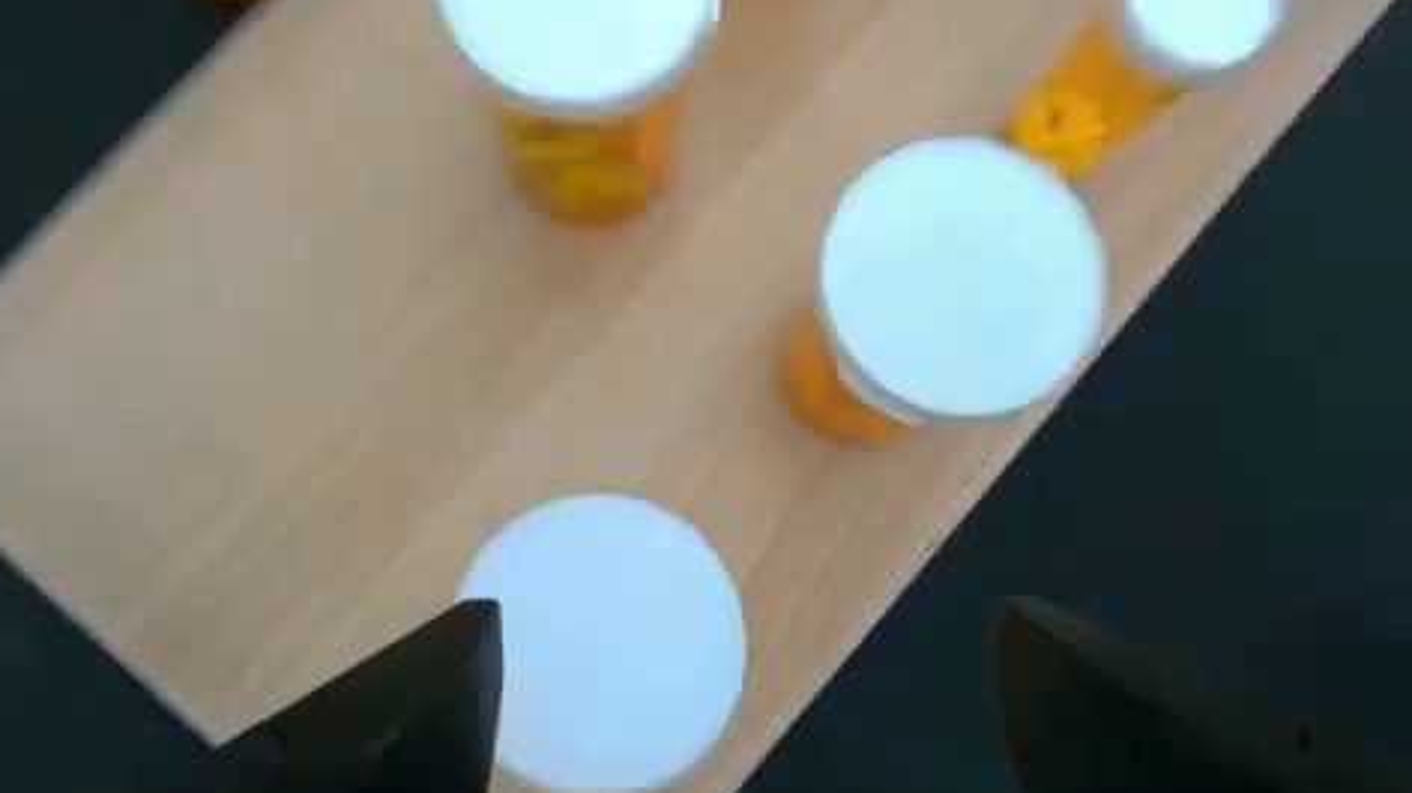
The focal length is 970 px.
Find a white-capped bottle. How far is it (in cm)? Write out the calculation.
Pixel: (602, 644)
Opposite edges: (576, 498), (645, 792)
Span in the image = √((645 − 576)² + (792 − 498)²) = 302 px
Actual span ≈ 4.5 cm
Depth = focal length × actual span / span in the image = 970 × 4.5 / 302 = 14.5 cm
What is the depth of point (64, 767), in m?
0.34
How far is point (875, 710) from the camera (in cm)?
35.1
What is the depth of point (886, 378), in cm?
14.9
